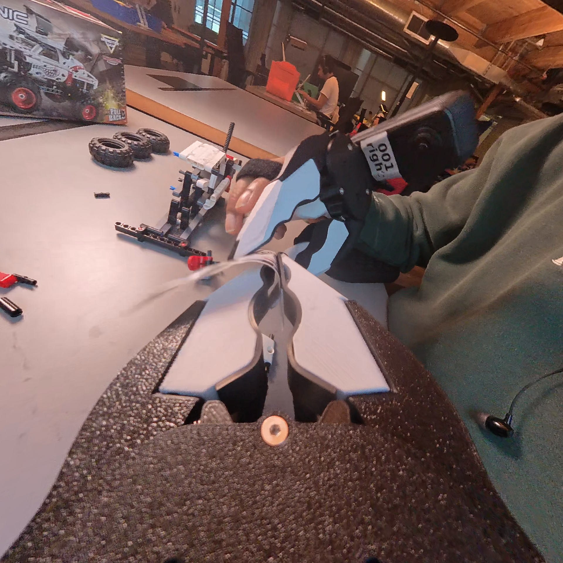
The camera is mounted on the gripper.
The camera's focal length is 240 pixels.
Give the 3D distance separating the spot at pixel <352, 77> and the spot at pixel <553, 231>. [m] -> Straight line: 5.752 m.
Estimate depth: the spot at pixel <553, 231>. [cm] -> About 20.1 cm.
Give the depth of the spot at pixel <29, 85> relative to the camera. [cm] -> Roughly 35.0 cm.
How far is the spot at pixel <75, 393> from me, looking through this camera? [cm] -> Approximately 15.3 cm.
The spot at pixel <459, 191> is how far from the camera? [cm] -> About 33.2 cm from the camera.
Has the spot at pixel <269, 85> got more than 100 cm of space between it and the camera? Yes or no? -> Yes
